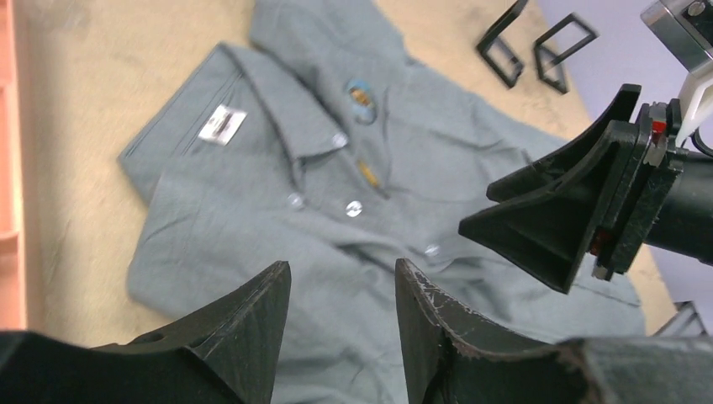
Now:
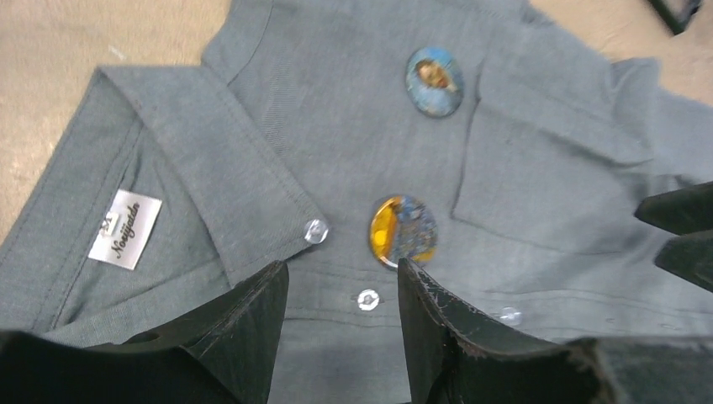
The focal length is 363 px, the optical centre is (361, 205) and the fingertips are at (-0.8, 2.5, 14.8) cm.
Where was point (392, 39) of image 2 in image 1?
[334, 73]
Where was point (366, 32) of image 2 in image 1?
[317, 68]
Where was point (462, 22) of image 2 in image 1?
[370, 64]
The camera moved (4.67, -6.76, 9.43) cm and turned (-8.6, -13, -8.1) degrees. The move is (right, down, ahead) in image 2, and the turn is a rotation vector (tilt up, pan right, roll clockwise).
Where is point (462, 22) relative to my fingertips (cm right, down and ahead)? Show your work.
In image 1: (370, 64)
Lens distortion: small, but the shift is too small to rely on once the turn is undone
Depth ≈ 25.1 cm
Right of the camera ≈ 7.1 cm
Down from the camera ≈ -12.8 cm
From the fingertips = (right, down, depth) - fingertips = (7.1, -12.8, 25.1) - (-0.8, 2.5, 14.8) = (7.9, -15.3, 10.3) cm
Is that point where the fingertips would close? no
